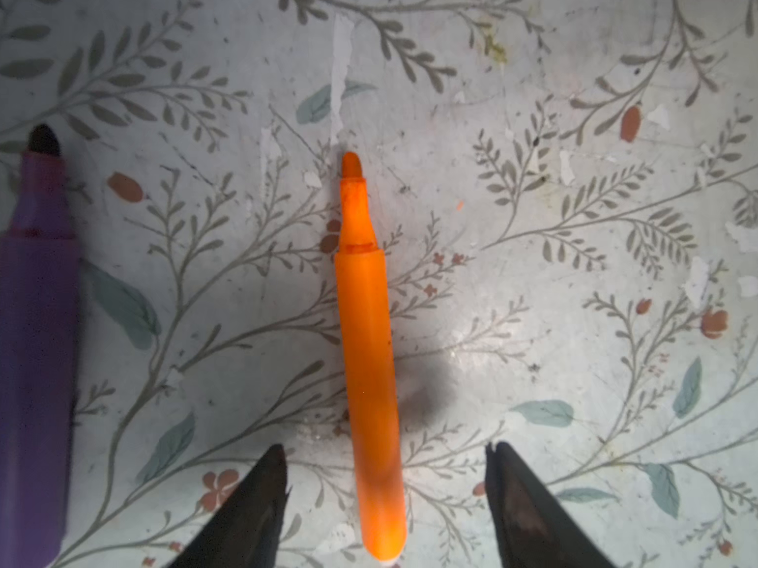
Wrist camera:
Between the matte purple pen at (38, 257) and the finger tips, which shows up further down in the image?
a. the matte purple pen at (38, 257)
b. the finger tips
b.
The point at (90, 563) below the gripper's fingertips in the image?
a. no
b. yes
b.
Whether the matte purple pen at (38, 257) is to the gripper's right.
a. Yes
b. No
b.
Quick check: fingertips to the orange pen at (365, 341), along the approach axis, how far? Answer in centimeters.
1.7 cm.
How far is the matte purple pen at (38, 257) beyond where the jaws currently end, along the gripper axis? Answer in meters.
0.016 m.
